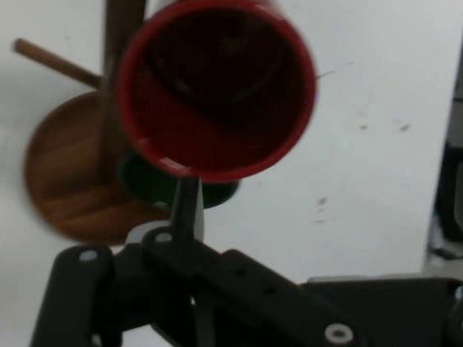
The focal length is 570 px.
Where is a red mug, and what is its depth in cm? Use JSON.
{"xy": [217, 80], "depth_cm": 38.0}
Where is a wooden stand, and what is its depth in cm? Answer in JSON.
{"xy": [77, 145], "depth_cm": 49.0}
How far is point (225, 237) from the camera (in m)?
0.500
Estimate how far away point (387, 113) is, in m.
0.604
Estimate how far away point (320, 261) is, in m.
0.511
